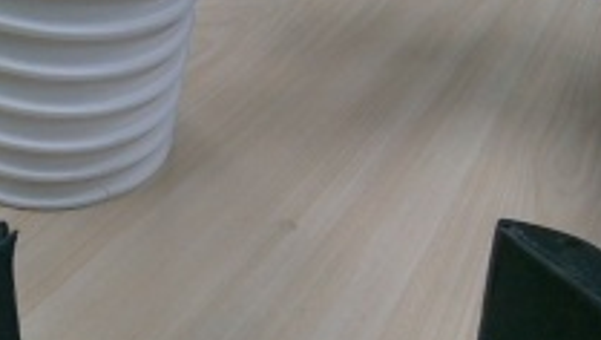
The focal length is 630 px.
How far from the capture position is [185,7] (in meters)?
0.17

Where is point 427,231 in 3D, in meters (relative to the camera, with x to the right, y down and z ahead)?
(0.043, 0.022, 0.232)

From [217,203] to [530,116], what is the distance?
0.574ft

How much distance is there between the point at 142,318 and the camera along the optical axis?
0.549 ft

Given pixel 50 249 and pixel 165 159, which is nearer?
pixel 50 249

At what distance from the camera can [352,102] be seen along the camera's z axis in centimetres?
28.4

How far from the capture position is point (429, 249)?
0.23 meters

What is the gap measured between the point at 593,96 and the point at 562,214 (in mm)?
117

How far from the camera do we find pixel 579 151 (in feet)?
1.01

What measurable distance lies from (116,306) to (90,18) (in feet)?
0.25

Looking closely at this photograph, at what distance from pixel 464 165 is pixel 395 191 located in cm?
4.2

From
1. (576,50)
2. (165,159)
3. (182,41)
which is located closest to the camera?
(182,41)

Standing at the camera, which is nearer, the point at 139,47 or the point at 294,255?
the point at 139,47

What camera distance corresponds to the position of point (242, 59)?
28.6cm

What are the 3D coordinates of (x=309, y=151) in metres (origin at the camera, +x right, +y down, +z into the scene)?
(0.002, -0.007, 0.248)

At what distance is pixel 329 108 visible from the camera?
0.903 feet

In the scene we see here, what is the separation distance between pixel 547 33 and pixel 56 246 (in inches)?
12.97

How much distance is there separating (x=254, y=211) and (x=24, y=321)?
8.6cm

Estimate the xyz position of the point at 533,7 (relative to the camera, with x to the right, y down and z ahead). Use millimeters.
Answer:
(142, -101, 431)

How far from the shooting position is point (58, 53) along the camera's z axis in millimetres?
153

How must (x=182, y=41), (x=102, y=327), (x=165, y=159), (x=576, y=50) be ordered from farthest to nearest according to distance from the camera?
(x=576, y=50) > (x=165, y=159) > (x=182, y=41) > (x=102, y=327)

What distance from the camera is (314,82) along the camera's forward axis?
288mm

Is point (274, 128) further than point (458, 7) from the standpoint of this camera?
No
